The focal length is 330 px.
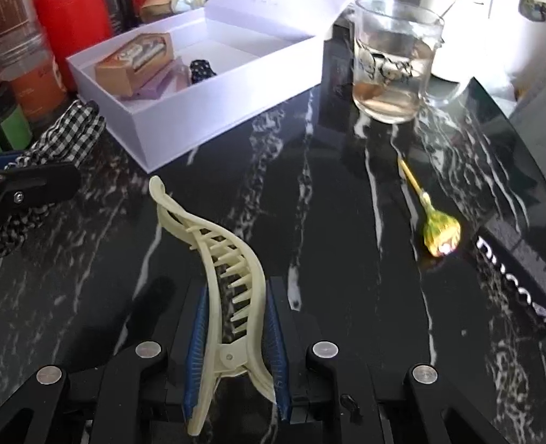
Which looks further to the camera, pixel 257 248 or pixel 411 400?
pixel 257 248

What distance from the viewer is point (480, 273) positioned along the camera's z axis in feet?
0.653

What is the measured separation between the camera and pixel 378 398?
0.068 metres

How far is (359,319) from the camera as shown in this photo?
184mm

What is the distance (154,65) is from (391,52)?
0.260 metres

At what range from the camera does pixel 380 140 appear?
0.947ft

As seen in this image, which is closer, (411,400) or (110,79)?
(411,400)

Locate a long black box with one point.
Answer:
[533,289]

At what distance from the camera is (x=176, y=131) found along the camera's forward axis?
0.846ft

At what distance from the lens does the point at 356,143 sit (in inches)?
11.24

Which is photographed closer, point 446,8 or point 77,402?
point 77,402

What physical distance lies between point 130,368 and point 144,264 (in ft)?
0.484

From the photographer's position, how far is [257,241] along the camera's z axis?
21.9 centimetres

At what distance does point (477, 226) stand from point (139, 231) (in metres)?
0.257

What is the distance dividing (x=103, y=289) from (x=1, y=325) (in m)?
0.089

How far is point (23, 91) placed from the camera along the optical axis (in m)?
0.276

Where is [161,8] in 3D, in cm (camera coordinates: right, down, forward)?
(-16.9, -33.6, 42.1)

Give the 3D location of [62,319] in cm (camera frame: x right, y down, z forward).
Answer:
(-13.4, 6.6, 17.6)
